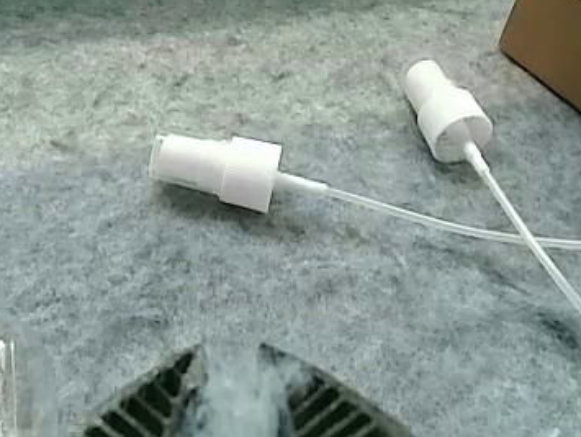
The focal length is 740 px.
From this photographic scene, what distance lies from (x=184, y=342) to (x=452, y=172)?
122mm

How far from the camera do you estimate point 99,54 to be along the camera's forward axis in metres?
0.286

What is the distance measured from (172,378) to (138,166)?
0.462 ft

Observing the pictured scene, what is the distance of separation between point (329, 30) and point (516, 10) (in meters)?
0.076

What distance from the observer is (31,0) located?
30.0 cm

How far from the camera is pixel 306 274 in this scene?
23.5cm

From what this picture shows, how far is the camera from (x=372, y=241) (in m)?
0.247

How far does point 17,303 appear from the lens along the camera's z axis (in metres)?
0.210

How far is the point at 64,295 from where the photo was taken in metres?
0.215

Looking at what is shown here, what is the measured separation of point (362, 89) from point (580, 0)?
8.6 centimetres

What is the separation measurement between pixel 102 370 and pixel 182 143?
3.07 inches

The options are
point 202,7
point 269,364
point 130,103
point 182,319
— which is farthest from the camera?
point 202,7

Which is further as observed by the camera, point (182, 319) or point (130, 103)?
point (130, 103)

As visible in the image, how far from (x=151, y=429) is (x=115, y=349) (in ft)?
0.325

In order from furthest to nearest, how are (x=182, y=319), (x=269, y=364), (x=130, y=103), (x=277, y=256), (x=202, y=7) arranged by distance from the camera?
(x=202, y=7) → (x=130, y=103) → (x=277, y=256) → (x=182, y=319) → (x=269, y=364)

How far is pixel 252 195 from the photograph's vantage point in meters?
0.236

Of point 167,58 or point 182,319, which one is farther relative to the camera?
point 167,58

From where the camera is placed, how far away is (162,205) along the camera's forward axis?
0.243 meters

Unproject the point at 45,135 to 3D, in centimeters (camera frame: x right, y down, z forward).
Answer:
(-8.5, -2.9, 25.5)

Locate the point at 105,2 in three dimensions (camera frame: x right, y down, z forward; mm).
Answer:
(-77, -89, 308)

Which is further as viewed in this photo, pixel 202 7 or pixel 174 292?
pixel 202 7

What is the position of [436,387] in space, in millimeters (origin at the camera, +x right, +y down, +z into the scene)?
(42, 49, 216)

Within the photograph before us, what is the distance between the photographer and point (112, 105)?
0.269m
